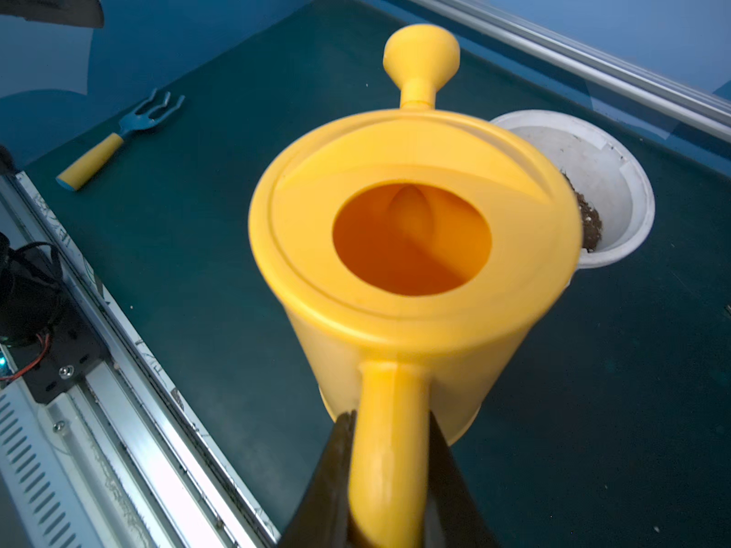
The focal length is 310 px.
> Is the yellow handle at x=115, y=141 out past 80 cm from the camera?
No.
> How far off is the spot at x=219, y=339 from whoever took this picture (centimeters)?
37.3
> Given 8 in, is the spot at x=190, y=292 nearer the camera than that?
No.
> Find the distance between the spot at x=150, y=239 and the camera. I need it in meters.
0.433
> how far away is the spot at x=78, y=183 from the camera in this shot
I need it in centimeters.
45.5
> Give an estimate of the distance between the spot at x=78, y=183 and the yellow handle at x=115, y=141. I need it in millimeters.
83
